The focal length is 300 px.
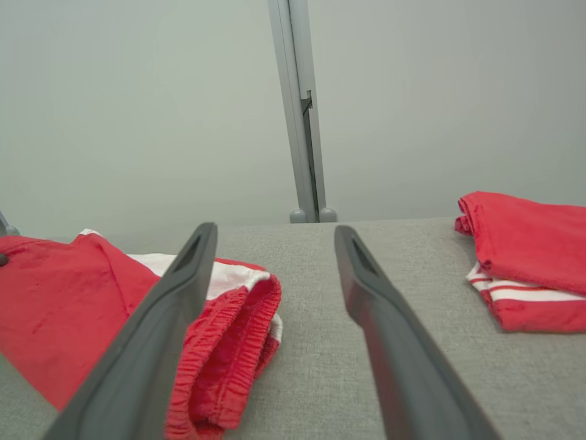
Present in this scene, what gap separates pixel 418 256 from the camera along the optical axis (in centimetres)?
30.6

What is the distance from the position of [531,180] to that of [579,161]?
0.277ft

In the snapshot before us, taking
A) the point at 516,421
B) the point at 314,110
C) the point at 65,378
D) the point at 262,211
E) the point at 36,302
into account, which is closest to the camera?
the point at 516,421

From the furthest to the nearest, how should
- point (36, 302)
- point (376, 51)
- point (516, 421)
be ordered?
point (376, 51) > point (36, 302) > point (516, 421)

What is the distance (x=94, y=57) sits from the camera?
23.94 inches

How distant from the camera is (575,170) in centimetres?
57.5

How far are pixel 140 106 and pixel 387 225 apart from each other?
1.949 feet

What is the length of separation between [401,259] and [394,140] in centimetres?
37.1

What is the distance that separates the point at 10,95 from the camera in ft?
2.229

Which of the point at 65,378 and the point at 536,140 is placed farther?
the point at 536,140

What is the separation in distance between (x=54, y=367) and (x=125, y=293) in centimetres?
7.6

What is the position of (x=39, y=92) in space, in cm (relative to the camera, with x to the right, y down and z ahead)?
(-61.0, -30.7, 66.5)

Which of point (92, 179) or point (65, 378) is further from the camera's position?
point (92, 179)

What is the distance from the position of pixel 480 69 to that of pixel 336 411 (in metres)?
0.592

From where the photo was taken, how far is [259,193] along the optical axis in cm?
70.7

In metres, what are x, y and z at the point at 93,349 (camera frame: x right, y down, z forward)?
(-0.161, 0.105, 0.230)

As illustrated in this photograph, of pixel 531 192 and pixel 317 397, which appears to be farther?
pixel 531 192

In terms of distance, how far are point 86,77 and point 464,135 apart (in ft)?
2.654

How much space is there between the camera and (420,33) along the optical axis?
509mm

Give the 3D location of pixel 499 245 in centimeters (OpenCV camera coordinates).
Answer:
(18.3, 2.3, 27.1)

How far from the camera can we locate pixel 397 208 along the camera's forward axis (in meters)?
0.673

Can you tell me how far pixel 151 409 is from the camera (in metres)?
0.057

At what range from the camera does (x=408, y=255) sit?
0.310 metres
